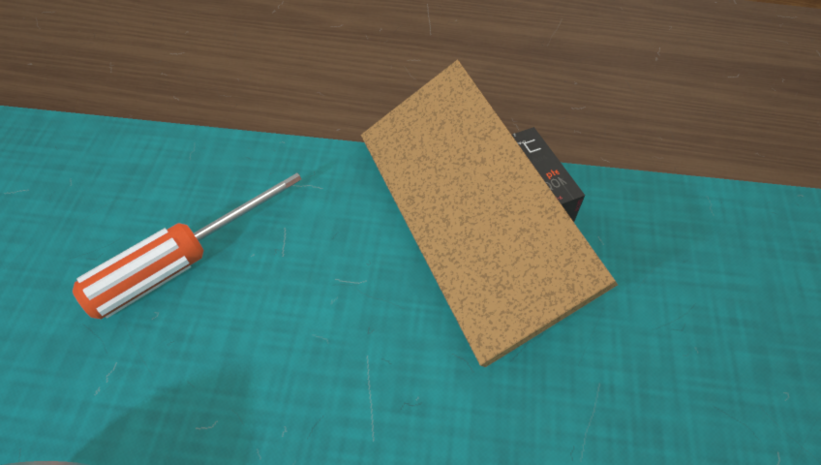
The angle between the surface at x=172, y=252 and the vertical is 37 deg.
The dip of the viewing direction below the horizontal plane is 56 deg.
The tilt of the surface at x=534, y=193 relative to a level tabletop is 30 deg.
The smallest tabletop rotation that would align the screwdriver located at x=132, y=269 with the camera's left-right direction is 39 deg.
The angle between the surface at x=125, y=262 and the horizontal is 8 deg.
